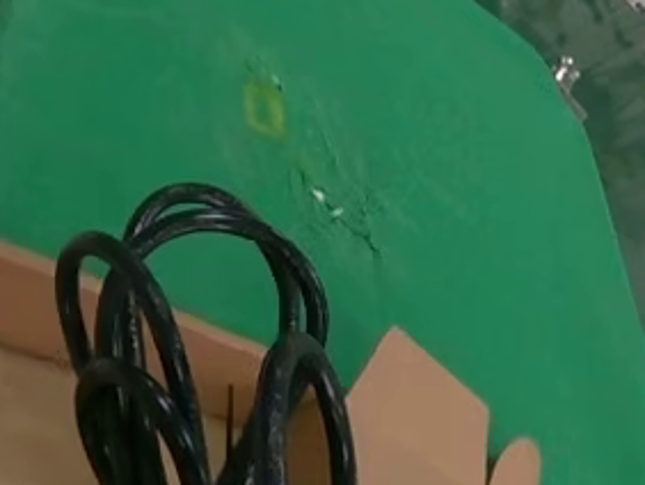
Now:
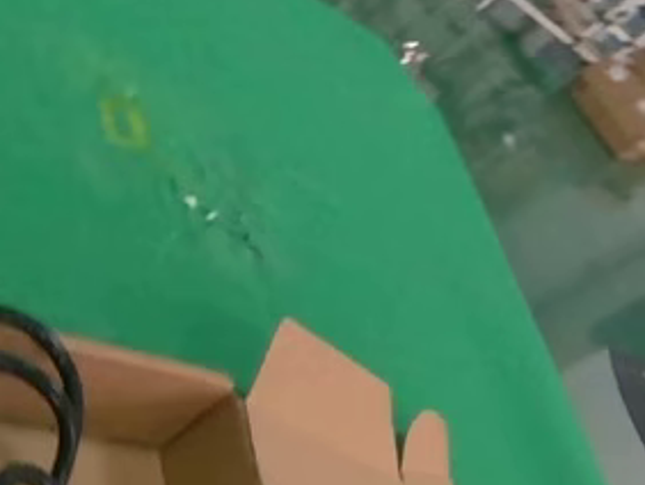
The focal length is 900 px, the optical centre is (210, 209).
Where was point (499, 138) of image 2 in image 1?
out of view
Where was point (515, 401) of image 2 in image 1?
[618, 442]
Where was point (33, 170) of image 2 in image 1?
[172, 147]
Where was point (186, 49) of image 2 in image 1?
[336, 42]
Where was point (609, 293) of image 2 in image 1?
out of view
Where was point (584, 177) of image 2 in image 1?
out of view
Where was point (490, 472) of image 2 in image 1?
out of view
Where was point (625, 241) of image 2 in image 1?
out of view
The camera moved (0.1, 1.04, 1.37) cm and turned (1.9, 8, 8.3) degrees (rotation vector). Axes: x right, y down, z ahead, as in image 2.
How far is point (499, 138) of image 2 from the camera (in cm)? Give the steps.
In image 1: out of view, so can't triangulate
Depth by eye ≈ 375.7 cm
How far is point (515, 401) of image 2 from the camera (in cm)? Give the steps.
In image 1: (618, 442)
Lens distortion: small
Corrected for the turn = (618, 442) rotated by (-1.9, -8, -8.3) degrees = (507, 411)
Parallax in y = 411 - 401 = 10 px
Pixels from centre = 411 - 209 = 202 px
Depth = (focal length × move down - pixels from centre × move ahead) / parallax = (900 × 1.04 - 202 × 1.37) / 10 = (936 - 276.74) / 10 = 659.26 / 10 = 65.9 cm
